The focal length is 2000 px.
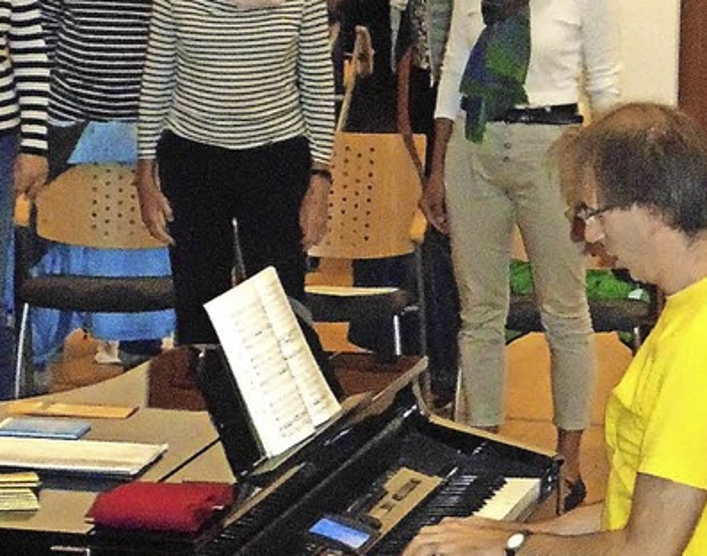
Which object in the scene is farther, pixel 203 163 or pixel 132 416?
pixel 203 163

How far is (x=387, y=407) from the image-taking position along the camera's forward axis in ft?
10.0

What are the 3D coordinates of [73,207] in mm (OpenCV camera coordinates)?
(-737, -185, 5242)

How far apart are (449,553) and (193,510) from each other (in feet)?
1.12

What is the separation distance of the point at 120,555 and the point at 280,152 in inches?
86.4

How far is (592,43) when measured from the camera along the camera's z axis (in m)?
4.54

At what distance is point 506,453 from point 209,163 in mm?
1544

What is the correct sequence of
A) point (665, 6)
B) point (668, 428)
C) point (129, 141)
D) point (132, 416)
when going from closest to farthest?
point (668, 428) → point (132, 416) → point (129, 141) → point (665, 6)

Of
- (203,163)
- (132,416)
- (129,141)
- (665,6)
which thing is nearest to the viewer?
(132,416)

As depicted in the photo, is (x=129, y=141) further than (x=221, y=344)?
Yes

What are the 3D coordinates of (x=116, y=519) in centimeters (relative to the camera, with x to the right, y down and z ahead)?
(-29, 29, 241)

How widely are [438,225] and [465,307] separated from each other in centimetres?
26

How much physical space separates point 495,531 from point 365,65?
380cm

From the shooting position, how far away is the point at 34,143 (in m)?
4.62

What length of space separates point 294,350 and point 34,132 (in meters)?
1.96

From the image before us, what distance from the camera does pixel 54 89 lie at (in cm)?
536

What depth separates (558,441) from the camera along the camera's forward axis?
4.95 metres

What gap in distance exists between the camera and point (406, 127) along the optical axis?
7.06m

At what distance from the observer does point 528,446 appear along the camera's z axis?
10.2 ft

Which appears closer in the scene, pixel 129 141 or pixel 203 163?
pixel 203 163

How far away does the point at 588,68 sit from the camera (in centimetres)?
456

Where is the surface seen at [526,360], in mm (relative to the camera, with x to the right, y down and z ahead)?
(537, 257, 6225)

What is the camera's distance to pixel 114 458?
8.94ft
